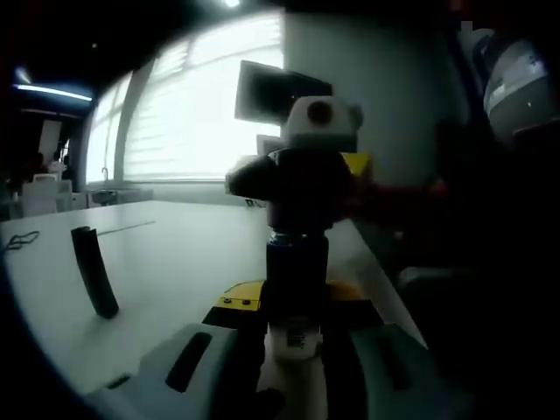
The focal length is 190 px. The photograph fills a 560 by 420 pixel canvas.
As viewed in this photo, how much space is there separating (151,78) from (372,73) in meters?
2.15

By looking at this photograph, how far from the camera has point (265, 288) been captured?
0.347 ft

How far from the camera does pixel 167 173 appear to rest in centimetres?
129.9

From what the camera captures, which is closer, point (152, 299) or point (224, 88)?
point (152, 299)

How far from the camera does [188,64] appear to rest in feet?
3.80

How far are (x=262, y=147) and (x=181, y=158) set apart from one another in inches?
31.84

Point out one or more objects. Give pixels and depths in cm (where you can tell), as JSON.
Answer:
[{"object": "dark cap", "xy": [297, 262], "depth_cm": 9.3}, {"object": "dark slim cylinder", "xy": [93, 271]}, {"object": "white table", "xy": [176, 254]}, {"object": "cosmetic bottle", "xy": [294, 337], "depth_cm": 9.5}]

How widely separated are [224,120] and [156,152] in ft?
2.43

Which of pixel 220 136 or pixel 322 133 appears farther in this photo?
pixel 220 136

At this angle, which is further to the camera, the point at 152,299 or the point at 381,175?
the point at 381,175

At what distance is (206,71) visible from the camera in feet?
3.74

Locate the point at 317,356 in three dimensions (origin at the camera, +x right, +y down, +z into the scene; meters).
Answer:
(0.024, 0.112, 0.103)

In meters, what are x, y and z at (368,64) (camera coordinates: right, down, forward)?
(0.580, -0.991, 0.904)

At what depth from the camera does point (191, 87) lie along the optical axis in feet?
3.87

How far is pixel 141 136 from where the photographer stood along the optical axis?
1317mm

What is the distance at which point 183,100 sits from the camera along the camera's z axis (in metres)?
1.20

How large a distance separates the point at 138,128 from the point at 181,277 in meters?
1.96

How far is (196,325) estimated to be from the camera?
0.205 feet
